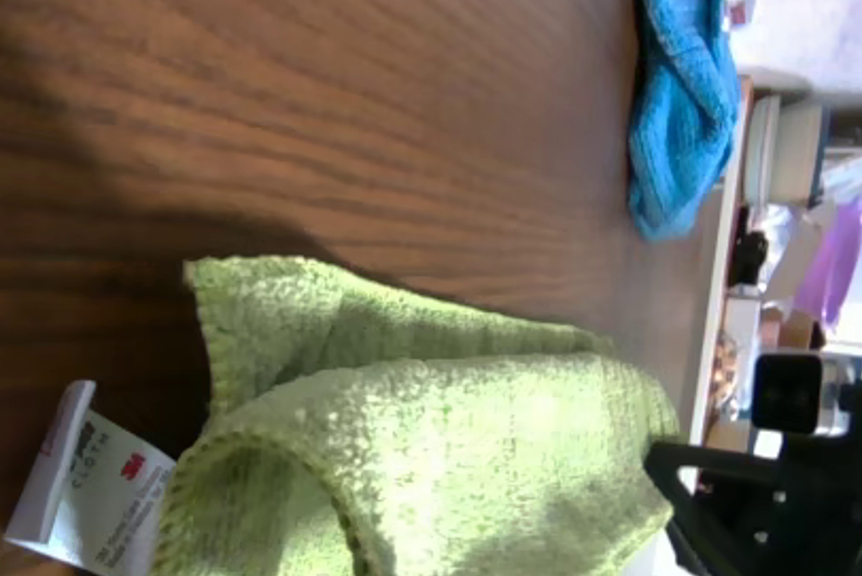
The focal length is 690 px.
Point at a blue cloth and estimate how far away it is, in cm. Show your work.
Location: (686, 105)
Edge pixels: (633, 110), (734, 118)
Size in the image = √((734 − 633)² + (118 − 110)²) = 101 px
True size ≈ 5.3 cm
Distance = focal length × true size ÷ size in the image = 690 × 5.3 ÷ 101 = 36.2 cm
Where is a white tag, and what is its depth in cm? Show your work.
Location: (88, 513)
Edge pixels: (72, 565), (126, 433)
Size in the image = √((126 − 72)² + (565 − 433)²) = 143 px
True size ≈ 2.1 cm
Distance = focal length × true size ÷ size in the image = 690 × 2.1 ÷ 143 = 10.1 cm
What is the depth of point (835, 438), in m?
0.338
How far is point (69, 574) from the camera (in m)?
0.106
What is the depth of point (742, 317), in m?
1.186
